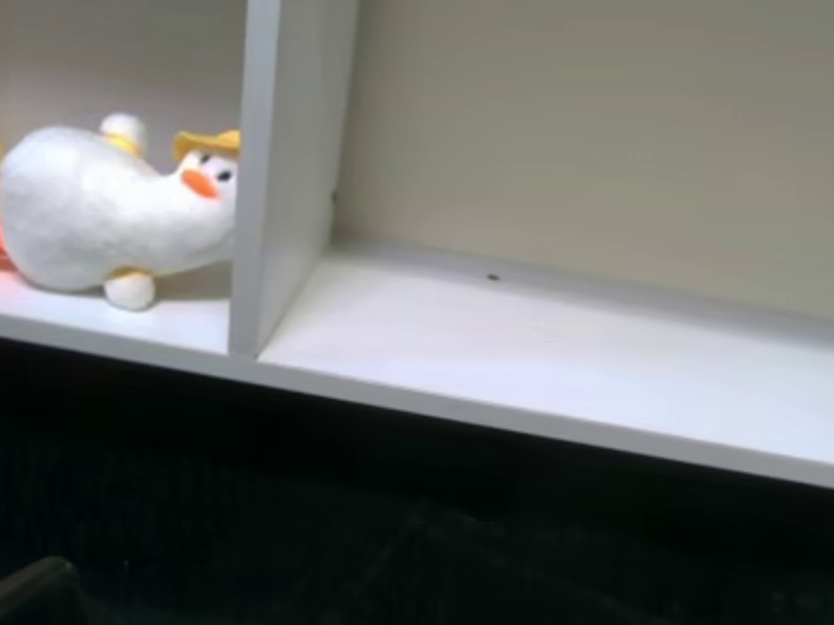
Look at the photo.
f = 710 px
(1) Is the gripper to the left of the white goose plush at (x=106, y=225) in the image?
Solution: nope
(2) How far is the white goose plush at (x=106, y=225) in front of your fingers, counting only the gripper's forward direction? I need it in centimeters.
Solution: 23.0 centimeters
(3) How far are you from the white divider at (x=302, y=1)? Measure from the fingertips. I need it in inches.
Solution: 10.2 inches
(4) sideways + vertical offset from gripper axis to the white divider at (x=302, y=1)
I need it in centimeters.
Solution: left 5.2 centimeters / up 6.9 centimeters
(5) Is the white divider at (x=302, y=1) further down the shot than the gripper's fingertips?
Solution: nope
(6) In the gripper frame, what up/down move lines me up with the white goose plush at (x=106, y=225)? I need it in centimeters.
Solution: down 2.0 centimeters
